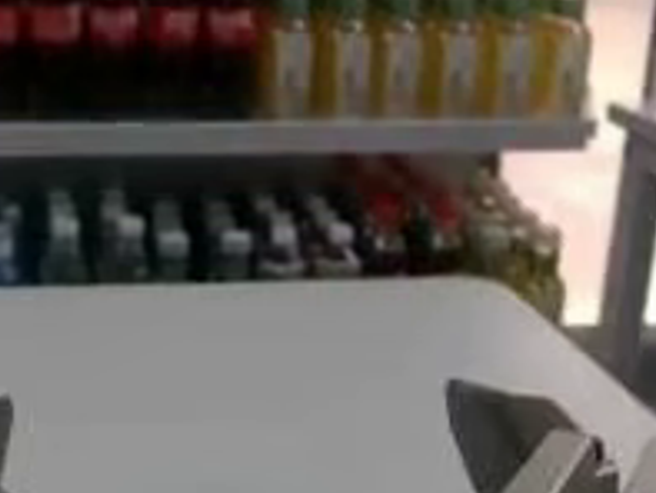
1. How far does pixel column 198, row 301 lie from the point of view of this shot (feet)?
2.1
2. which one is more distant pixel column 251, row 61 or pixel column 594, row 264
pixel column 594, row 264
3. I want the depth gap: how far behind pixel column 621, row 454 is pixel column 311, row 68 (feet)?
2.8
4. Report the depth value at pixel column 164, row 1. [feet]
4.3
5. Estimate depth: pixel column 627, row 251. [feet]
4.4
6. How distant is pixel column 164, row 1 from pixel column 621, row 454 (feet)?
3.1
